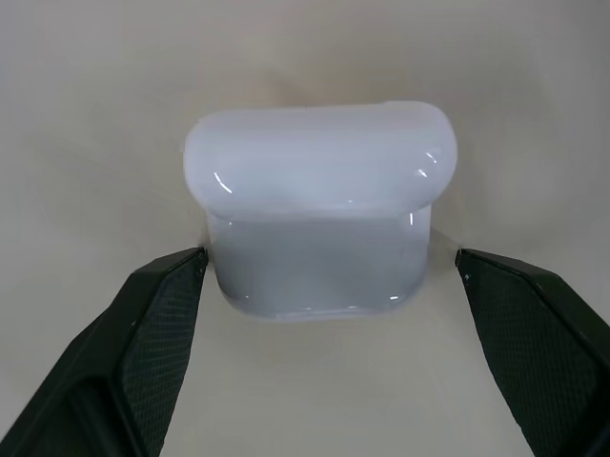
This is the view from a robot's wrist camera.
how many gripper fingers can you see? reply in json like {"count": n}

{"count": 2}

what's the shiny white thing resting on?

it's resting on a plain, pale greyish surface.

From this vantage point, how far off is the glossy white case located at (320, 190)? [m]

0.068

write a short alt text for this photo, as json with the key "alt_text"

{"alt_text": "a glossy white rounded object on a plain pale surface, with dark gripper fingers on either side"}

